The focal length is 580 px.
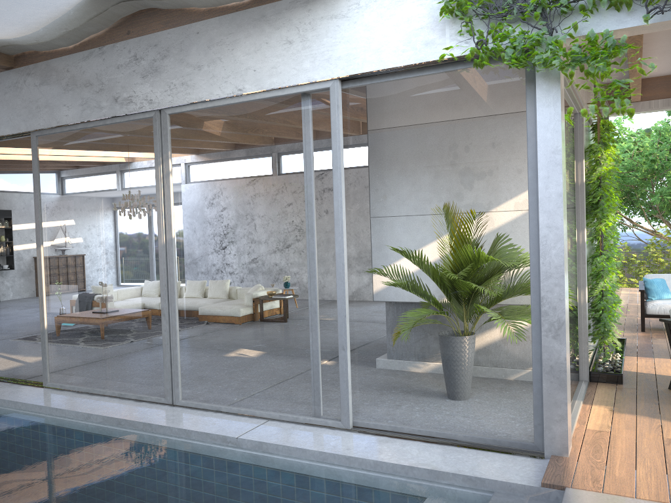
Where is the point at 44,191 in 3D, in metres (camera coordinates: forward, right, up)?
(6.11, -3.06, 0.63)

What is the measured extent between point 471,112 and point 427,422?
2290 millimetres

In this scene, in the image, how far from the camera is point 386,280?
4446 mm

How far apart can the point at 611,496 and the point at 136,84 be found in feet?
16.3

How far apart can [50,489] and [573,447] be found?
11.5 feet

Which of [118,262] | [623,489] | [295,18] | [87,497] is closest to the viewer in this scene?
[623,489]

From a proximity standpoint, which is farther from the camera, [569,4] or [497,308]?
[497,308]

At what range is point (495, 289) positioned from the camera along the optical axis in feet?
13.3

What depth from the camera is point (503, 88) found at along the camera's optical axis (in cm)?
399

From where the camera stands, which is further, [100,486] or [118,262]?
[118,262]

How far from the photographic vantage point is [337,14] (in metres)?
4.43

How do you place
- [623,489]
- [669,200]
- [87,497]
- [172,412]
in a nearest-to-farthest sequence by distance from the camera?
[623,489], [87,497], [172,412], [669,200]

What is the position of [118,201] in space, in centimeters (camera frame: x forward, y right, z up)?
(561, -209, 48)

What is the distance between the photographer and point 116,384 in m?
5.73

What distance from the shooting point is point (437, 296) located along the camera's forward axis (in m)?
4.27

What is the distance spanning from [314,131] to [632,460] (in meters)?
3.20

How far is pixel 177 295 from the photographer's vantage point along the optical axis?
17.4 ft

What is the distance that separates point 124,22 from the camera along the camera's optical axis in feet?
18.0

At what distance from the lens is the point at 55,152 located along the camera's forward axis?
6003 millimetres

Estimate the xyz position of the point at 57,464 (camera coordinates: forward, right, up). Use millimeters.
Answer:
(4211, -2016, -1546)

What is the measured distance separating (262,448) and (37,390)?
3.12 meters

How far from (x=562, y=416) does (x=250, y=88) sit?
3435mm

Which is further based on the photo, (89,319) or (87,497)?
(89,319)
